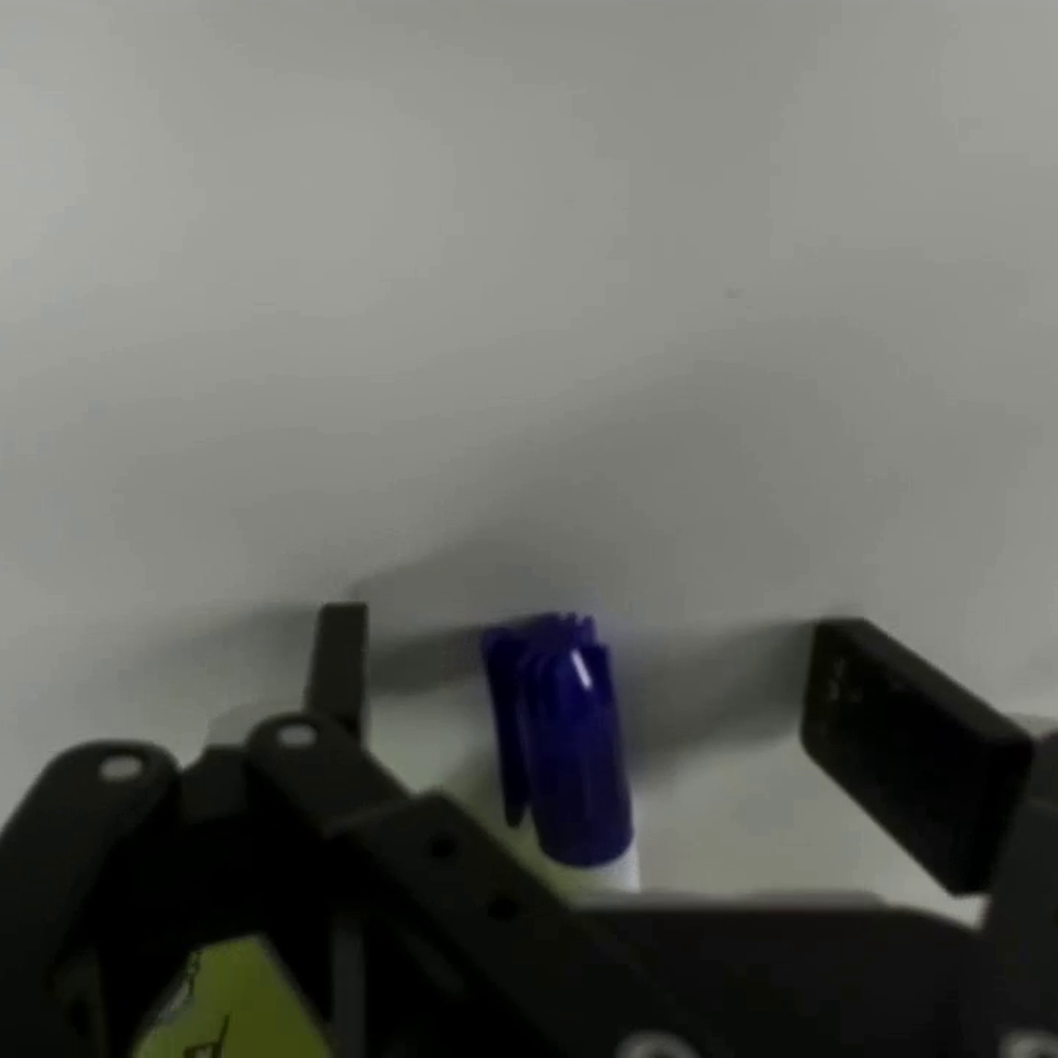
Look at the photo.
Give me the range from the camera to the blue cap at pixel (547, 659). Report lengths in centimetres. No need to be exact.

16 centimetres

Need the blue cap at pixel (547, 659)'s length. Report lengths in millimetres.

41 millimetres

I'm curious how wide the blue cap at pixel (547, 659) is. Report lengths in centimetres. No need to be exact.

2 centimetres

